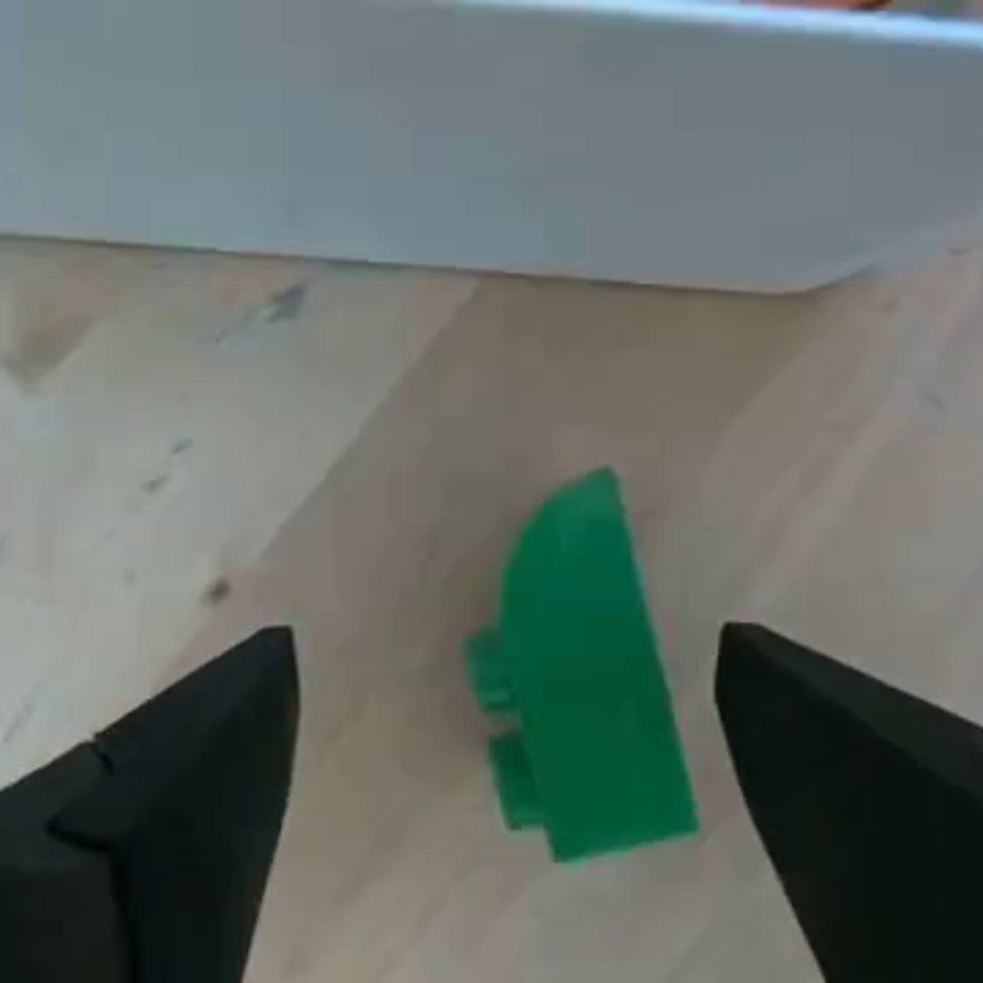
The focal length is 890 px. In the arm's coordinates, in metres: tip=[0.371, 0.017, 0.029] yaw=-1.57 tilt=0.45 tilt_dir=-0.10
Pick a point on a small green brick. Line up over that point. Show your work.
Small green brick: at (591, 670)
Spot straight below the gripper: (483, 643)
Error right in the image: about 0.012 m
Error up in the image: about -0.002 m
Image right, in the arm's axes = (cos(yaw), sin(yaw)) = (cos(-1.57), sin(-1.57)) = (0.001, -1.000)
Image up, in the arm's axes = (-sin(yaw), cos(yaw)) = (1.000, 0.001)
Move = error right * image right + error up * image up = 0.012 * (0.001, -1.000) + (-0.002) * (1.000, 0.001) = (-0.002, -0.012) m
New position = tip + move = (0.371, 0.017) + (-0.002, -0.012) = (0.369, 0.005) m
Distance to move = sqrt((-0.002)^2 + (-0.012)^2) = 0.012 m
Lined up already (within 0.02 m)? 0.012 < 0.02, so yes
